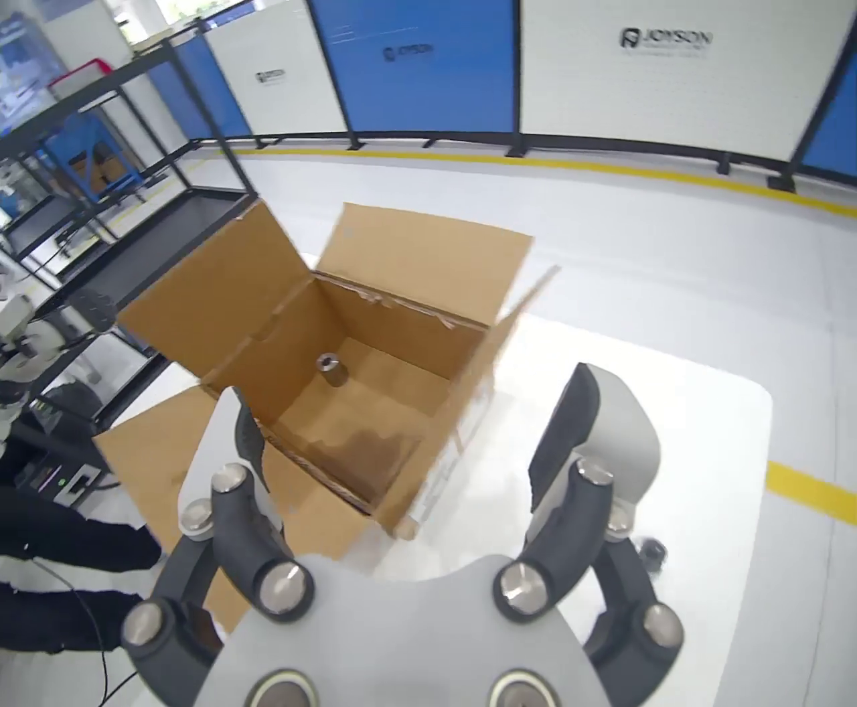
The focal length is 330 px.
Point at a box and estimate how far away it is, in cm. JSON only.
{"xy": [403, 295], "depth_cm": 43.3}
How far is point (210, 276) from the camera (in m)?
0.411
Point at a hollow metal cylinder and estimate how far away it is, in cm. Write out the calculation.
Pixel: (329, 364)
Endpoints: (321, 355), (343, 384)
Span in the image = √((343 − 321)² + (384 − 355)²) = 36 px
Actual span ≈ 6.1 cm
Depth = focal length × actual span / span in the image = 330 × 6.1 / 36 = 55.9 cm
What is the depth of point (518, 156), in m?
2.139
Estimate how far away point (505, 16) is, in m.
1.598
